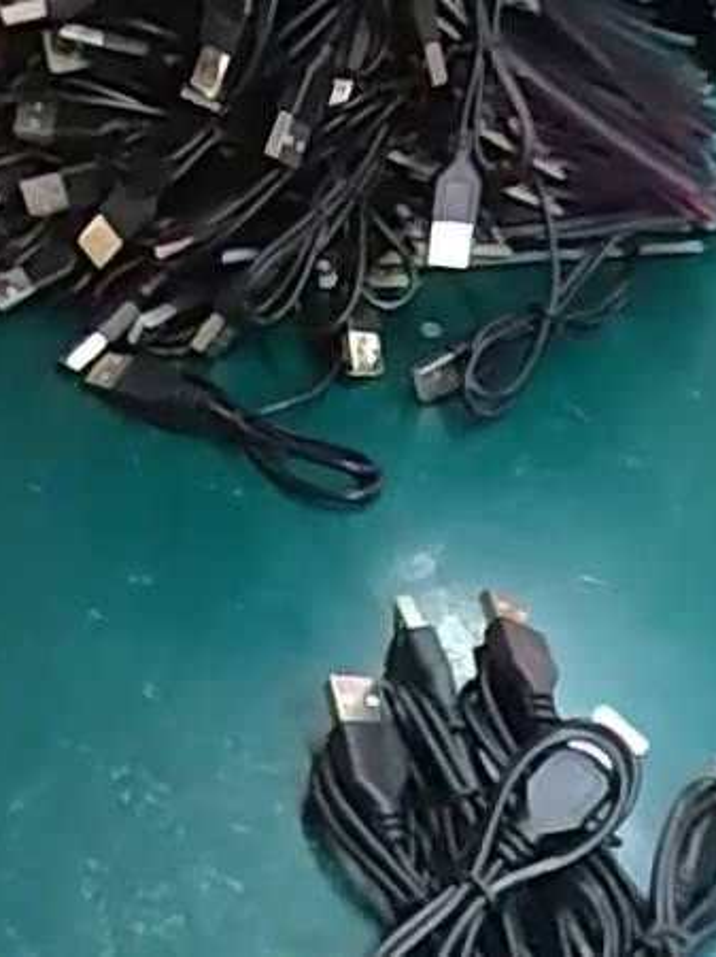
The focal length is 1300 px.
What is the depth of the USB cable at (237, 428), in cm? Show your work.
Opposite edges: (94, 361), (375, 499)
Physical size ~ 8.7 cm
Apparent size = sqrt((375 - 94)**2 + (499 - 361)**2) = 313 px
Distance from the camera = focal length * physical size / apparent size = 1300 * 8.7 / 313 = 36.1 cm
